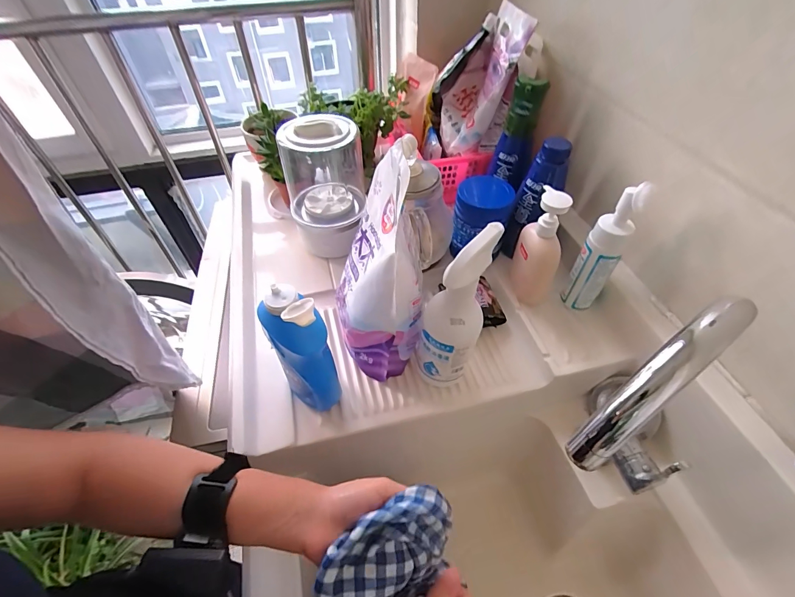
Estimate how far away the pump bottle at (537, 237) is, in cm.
53.9
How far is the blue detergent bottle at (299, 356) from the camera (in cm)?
42.2
